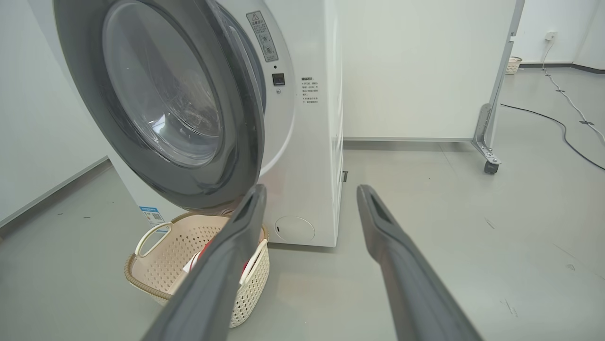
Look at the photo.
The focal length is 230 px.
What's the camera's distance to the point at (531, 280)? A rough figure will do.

49 cm.

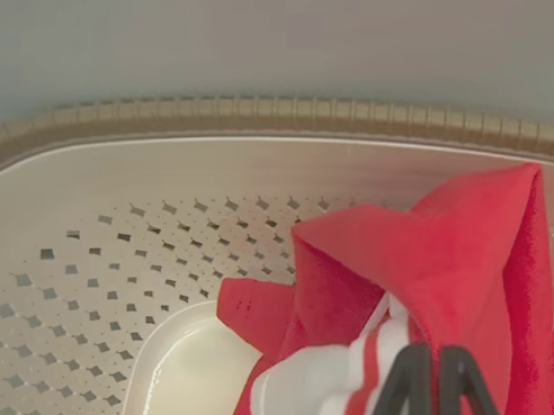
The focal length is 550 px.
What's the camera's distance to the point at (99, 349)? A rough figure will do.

26 cm.

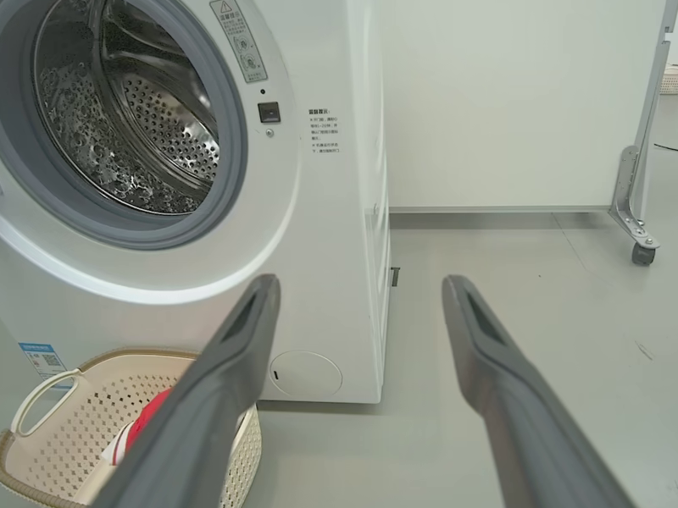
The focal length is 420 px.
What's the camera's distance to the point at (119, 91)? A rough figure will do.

74 cm.

